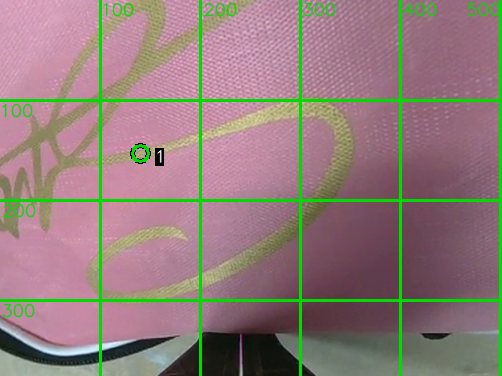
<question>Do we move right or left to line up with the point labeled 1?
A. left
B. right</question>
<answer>A</answer>
